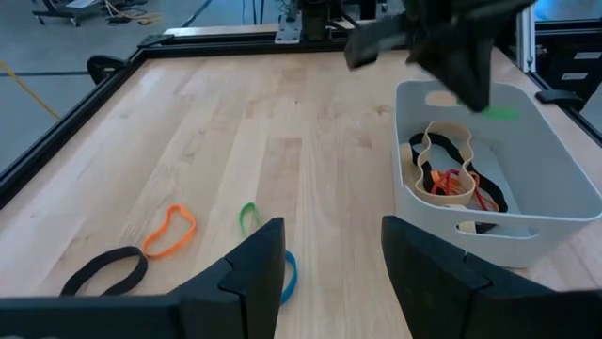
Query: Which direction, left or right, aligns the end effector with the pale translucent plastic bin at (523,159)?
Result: right
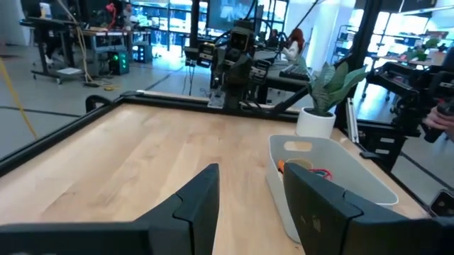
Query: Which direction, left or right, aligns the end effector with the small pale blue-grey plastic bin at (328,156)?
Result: right
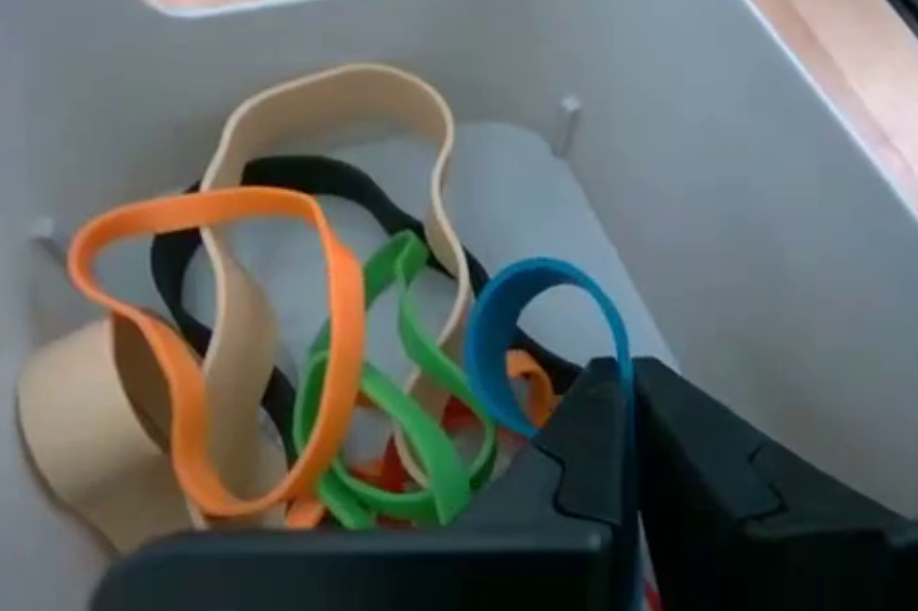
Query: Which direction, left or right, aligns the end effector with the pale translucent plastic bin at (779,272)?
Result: right
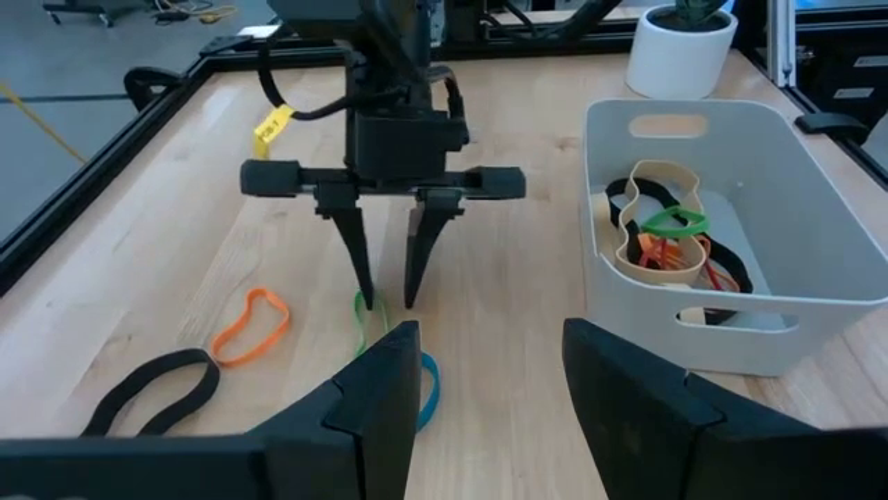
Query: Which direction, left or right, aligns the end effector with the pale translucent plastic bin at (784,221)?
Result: right
